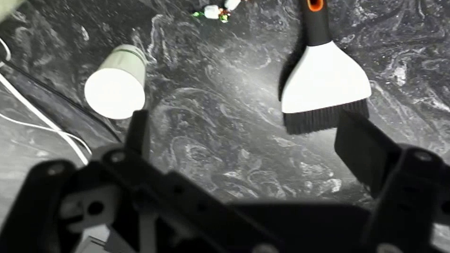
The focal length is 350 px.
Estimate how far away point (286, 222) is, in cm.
8.8
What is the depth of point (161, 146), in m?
0.70
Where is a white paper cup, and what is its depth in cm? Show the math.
Position in the image: (114, 90)
Edges: (86, 80), (144, 82)
Apparent size = √((144 - 86)² + (82 - 80)²) = 58 px
Actual size ≈ 8.2 cm
Depth = focal length × actual size / apparent size = 350 × 8.2 / 58 = 49.5 cm
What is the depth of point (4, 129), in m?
0.70
